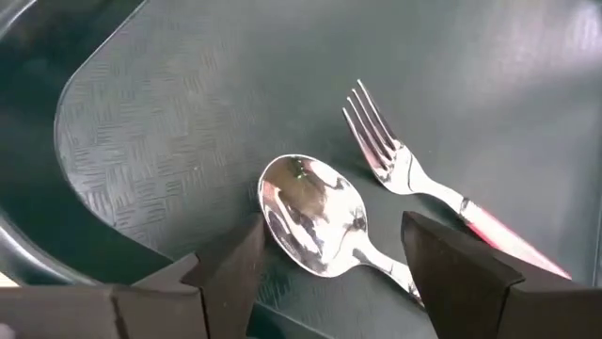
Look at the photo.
- How distant is the silver spoon at (310, 212) from the gripper fingertips in centimeters? Leave out the unit.
= 1.5
